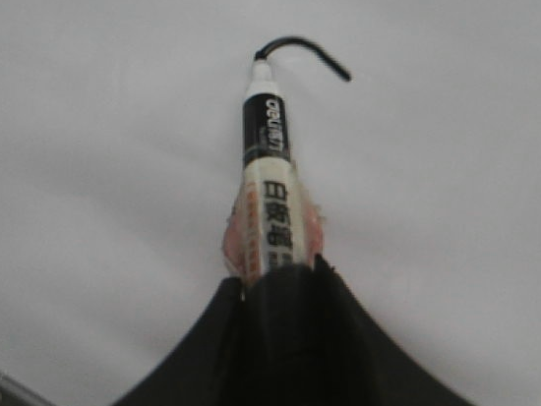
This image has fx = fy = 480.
Is the surface at [86, 86] farther from the camera than the surface at [451, 216], or is it the other way around?
=> The surface at [86, 86]
Is the surface at [478, 224] less than 8 centimetres from the camera?
=> No
Is the surface at [479, 377] less than 8.3 centimetres out from the lens?
=> No
Between the surface at [289, 241] and the surface at [74, 203], how much farther out is the latter?
=> ~12.5 centimetres
Between the surface at [74, 203] and the surface at [479, 377], how far is it?
=> ~20.5 centimetres
Distance of the surface at [17, 152] from the lens?
=> ~24.9 centimetres
What's the as-the-crow-flies distance from the surface at [86, 86] to the surface at [17, 152]?
=> ~5.7 centimetres
